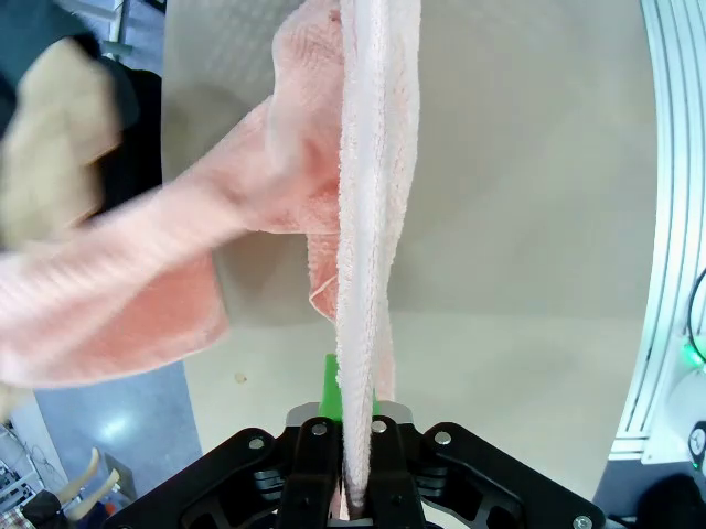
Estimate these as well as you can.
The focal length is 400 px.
Q1. How much distance separates the camera from point (x=194, y=114)? No need to be exact.
A1. Roughly 46 centimeters from the viewpoint.

Q2. Between point (x=119, y=457) and point (x=663, y=200), how far is it? No need to be exact.
A2. roughly 298 centimeters

Q3. Need depth of point (x=565, y=251) from the camera. No need to be exact.
A3. Point (x=565, y=251) sits about 37 centimeters away.

Q4. Estimate how far from the lens point (x=60, y=403) is. No need to be exact.
A4. I'd estimate 229 centimeters.

Q5. how far between point (x=194, y=114) and point (x=254, y=393)
No need to be exact.
A5. They're about 38 centimeters apart.

Q6. Range to point (x=663, y=200)? No need to be exact.
A6. Depth: 44 centimeters.

